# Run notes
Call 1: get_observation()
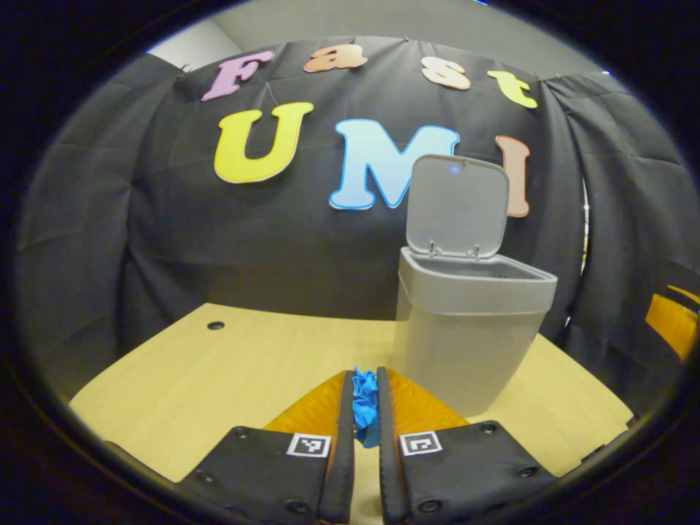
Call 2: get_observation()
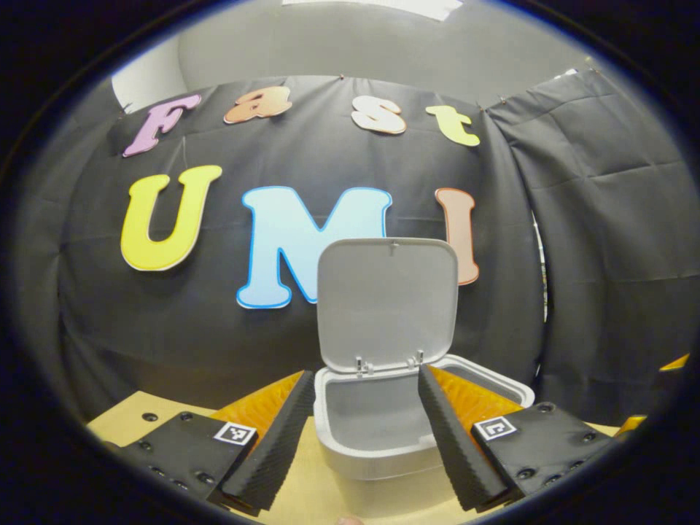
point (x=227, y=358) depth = 52.1 centimeters
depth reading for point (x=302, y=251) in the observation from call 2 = 59.5 centimeters
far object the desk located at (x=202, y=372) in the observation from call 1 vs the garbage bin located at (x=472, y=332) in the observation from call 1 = The desk
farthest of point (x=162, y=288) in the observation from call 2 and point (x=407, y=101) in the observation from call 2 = Point (x=407, y=101) in the observation from call 2
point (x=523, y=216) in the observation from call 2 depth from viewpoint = 81.1 centimeters
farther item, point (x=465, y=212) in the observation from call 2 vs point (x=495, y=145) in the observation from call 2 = Point (x=495, y=145) in the observation from call 2
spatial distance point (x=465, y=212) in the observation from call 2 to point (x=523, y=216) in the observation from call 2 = 37.6 centimeters
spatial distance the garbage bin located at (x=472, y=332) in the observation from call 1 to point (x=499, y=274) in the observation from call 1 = 24.5 centimeters
